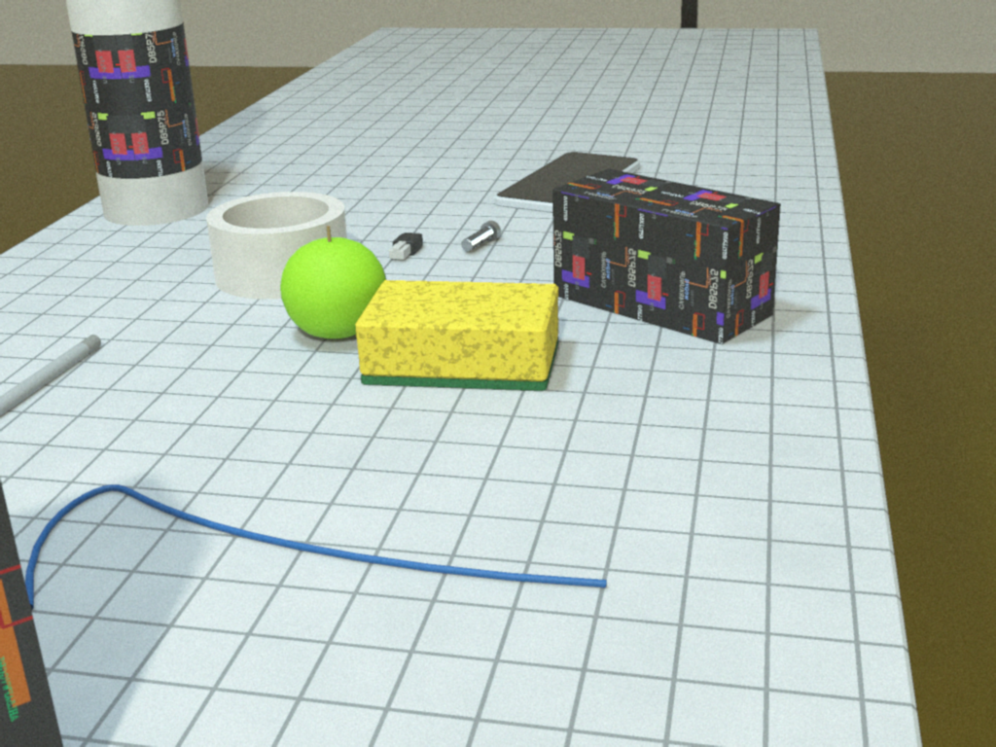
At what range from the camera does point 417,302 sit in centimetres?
73.6

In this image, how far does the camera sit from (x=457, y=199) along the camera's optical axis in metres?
1.06

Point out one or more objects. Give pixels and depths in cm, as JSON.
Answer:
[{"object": "box", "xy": [666, 253], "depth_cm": 76.6}]

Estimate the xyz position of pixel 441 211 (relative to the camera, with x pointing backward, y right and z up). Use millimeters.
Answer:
(-1029, -48, 136)

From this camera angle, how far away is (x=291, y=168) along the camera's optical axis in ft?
3.82

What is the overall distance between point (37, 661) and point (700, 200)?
0.51 metres

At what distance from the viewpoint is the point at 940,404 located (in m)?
2.31

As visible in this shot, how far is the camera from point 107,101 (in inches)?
38.52

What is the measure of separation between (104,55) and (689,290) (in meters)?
0.51

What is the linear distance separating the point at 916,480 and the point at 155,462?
5.489ft

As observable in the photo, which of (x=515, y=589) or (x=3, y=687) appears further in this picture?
(x=515, y=589)

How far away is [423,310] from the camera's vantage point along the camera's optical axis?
72.3 centimetres

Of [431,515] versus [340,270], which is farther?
[340,270]

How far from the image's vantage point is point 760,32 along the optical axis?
1.74 m

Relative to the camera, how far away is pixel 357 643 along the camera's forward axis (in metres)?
0.50

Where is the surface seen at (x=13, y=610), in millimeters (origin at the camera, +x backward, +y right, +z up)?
(-387, -153, -75)

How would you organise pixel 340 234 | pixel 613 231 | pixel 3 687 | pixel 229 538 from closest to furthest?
pixel 3 687 < pixel 229 538 < pixel 613 231 < pixel 340 234

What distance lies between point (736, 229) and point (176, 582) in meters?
0.39
